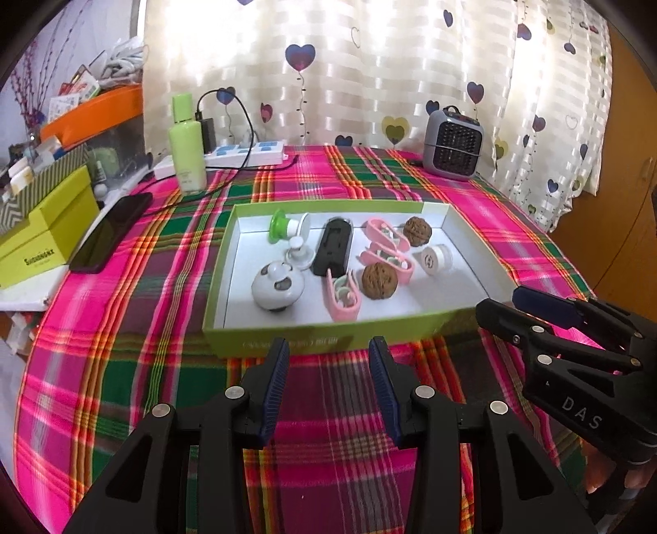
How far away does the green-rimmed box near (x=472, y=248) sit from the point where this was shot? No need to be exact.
~231 mm
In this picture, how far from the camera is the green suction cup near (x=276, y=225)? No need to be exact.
~224 mm
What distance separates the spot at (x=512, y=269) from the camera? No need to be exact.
~239 mm
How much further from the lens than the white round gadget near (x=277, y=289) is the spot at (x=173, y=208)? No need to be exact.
~115 mm
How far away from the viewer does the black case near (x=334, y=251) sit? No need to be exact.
~208 mm
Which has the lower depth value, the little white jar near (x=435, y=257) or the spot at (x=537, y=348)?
the spot at (x=537, y=348)
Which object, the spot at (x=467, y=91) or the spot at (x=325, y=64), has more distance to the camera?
the spot at (x=467, y=91)
